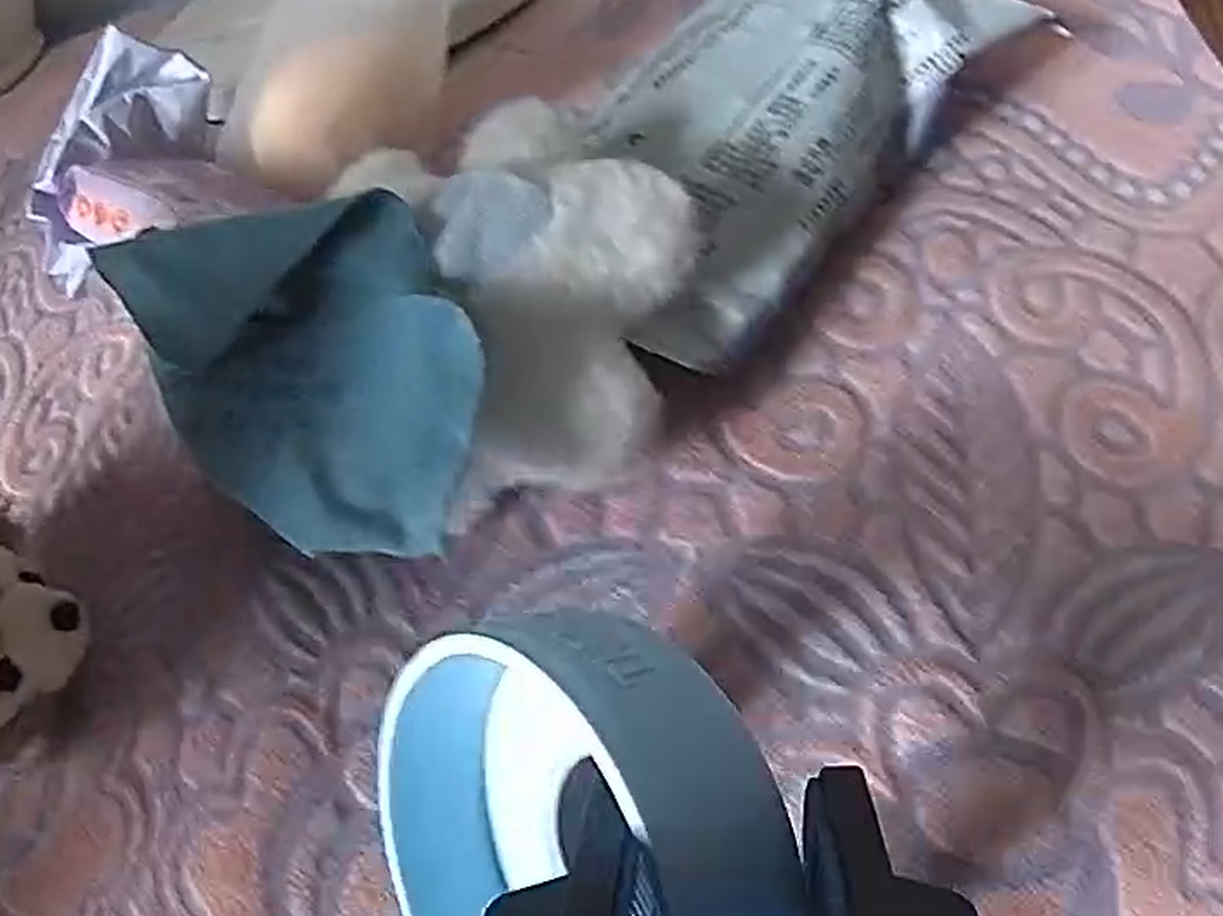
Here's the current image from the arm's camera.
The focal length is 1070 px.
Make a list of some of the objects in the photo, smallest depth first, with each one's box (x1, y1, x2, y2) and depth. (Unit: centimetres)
1. white plush toy: [331, 99, 700, 523], 18.1 cm
2. silver plastic packet: [24, 26, 213, 294], 25.0 cm

